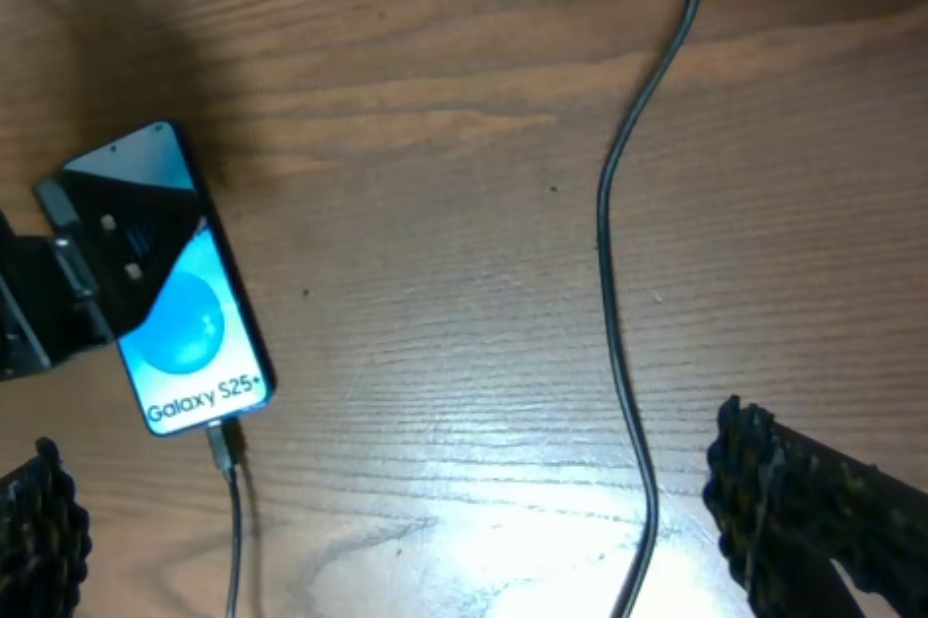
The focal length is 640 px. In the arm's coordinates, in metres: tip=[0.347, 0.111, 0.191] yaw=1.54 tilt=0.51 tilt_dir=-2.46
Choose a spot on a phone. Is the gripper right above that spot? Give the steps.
Phone: at (196, 359)
Spot straight below the gripper: (531, 321)
Error right in the image: about -0.171 m
Error up in the image: about -0.029 m
Image right, in the arm's axes = (cos(yaw), sin(yaw)) = (cos(1.54), sin(1.54)) = (0.031, 1.000)
Image up, in the arm's axes = (-sin(yaw), cos(yaw)) = (-1.000, 0.031)
Move = error right * image right + error up * image up = -0.171 * (0.031, 1.000) + (-0.029) * (-1.000, 0.031) = (0.024, -0.172) m
Goal = tip + move = (0.347, 0.111) + (0.024, -0.172) = (0.371, -0.061) m
Length of the move = sqrt(0.024^2 + (-0.172)^2) = 0.174 m
Lined up (within 0.02 m)? 0.174 >= 0.02, so no
